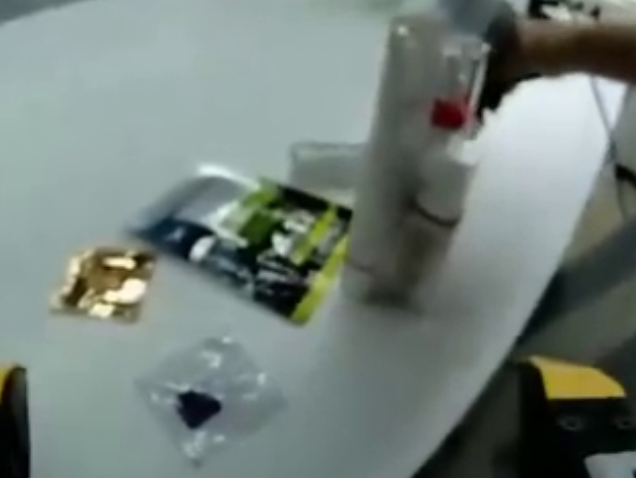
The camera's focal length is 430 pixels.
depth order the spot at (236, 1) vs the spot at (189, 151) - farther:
the spot at (236, 1)
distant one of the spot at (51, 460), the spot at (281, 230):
the spot at (281, 230)
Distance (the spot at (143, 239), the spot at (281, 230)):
0.106 meters
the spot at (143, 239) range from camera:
0.309 meters
